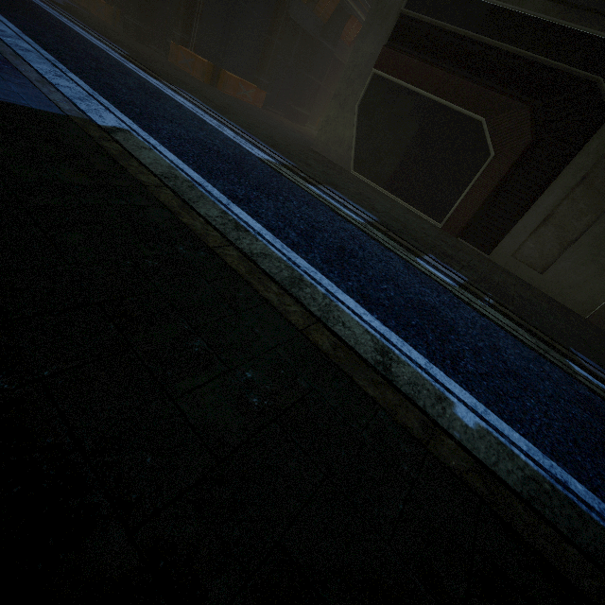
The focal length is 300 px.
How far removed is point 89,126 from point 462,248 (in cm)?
936

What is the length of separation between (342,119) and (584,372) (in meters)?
11.0

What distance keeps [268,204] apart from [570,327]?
740 cm

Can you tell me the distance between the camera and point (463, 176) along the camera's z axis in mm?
9859

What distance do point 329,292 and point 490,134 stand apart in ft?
30.8

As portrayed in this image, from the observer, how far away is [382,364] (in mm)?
2740

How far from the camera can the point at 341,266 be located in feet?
13.4

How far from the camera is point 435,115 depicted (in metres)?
9.95

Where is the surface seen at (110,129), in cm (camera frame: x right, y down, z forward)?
(-282, -253, 444)

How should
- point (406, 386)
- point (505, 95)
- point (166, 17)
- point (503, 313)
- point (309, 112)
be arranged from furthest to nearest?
point (309, 112)
point (166, 17)
point (505, 95)
point (503, 313)
point (406, 386)

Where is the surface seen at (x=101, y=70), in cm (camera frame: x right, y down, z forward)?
(-481, -555, 724)

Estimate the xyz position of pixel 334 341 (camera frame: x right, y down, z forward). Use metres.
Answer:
(0.28, 0.34, 2.63)

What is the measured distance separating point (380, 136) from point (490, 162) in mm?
3827

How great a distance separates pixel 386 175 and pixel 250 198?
328 inches

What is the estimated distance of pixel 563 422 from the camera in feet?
10.9

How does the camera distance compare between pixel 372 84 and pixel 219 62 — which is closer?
pixel 372 84

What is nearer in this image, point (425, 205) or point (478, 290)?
point (478, 290)

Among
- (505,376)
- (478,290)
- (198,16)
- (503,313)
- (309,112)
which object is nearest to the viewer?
(505,376)

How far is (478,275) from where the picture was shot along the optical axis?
7145 mm

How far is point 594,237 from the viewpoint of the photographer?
8383 millimetres

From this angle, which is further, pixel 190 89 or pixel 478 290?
pixel 190 89

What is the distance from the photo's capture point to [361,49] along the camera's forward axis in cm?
1075

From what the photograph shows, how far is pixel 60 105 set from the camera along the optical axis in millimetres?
4227
